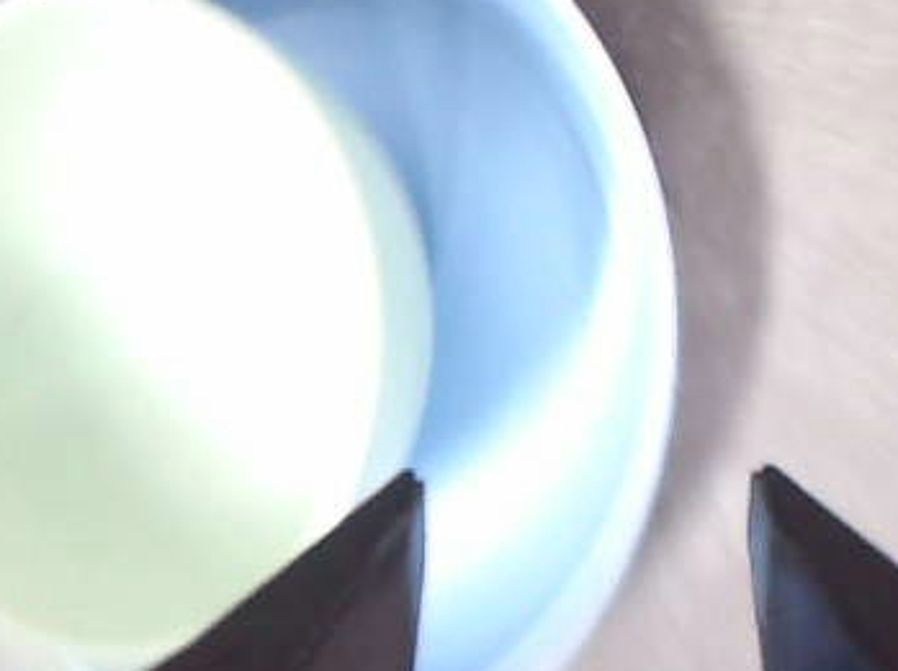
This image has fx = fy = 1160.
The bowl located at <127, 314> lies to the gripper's left.
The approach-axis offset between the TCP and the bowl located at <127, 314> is 5.5 in.
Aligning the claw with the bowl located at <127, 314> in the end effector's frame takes 4.2 in to the left and 1.7 in down.
